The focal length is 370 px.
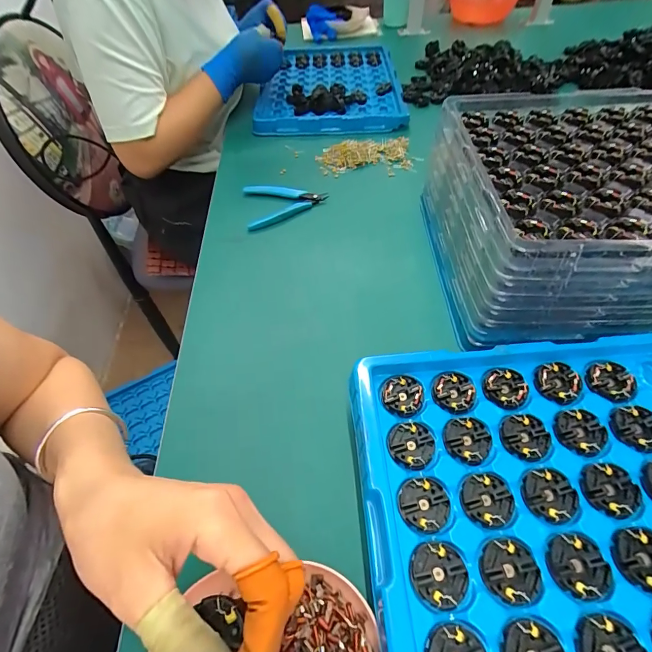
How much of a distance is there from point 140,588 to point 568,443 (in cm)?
26.4

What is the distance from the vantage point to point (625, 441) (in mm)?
255

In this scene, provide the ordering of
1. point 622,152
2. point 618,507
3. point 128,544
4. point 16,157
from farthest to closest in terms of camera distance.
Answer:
point 16,157, point 622,152, point 618,507, point 128,544

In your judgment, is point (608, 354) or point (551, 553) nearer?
point (551, 553)

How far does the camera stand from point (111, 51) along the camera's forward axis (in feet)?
1.724

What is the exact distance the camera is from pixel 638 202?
1.022 feet

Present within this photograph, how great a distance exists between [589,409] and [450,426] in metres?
0.101

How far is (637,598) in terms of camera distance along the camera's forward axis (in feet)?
0.668

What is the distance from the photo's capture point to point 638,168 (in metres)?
0.342

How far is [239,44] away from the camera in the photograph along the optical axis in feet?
1.820

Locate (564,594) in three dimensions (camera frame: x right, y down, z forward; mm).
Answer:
(132, 149, 207)

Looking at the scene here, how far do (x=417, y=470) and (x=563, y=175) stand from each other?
29.4 centimetres

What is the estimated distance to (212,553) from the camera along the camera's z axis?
158mm

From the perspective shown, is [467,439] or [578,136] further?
[578,136]

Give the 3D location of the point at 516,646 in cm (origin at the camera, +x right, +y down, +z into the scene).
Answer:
(9.8, 16.5, 19.2)

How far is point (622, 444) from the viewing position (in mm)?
254

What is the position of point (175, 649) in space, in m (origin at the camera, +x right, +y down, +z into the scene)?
(-0.057, 0.122, 0.141)

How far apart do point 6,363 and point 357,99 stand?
25.15 inches

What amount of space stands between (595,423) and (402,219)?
39.6 cm

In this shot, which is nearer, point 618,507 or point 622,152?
point 618,507

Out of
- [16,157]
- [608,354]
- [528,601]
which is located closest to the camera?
[528,601]

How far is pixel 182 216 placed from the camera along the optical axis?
731mm

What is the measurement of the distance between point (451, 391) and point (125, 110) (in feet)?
1.936
